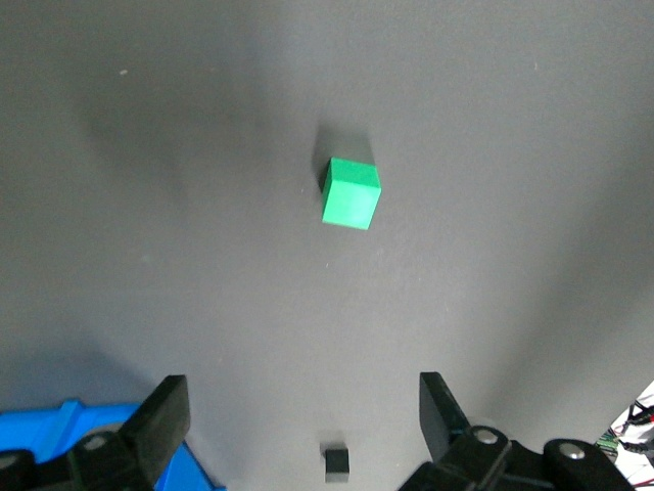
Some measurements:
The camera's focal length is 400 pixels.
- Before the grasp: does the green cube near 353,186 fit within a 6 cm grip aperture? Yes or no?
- yes
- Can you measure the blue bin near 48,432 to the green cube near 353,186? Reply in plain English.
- approx 47 cm
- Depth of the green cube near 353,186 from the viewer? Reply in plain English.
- 27 cm from the camera.
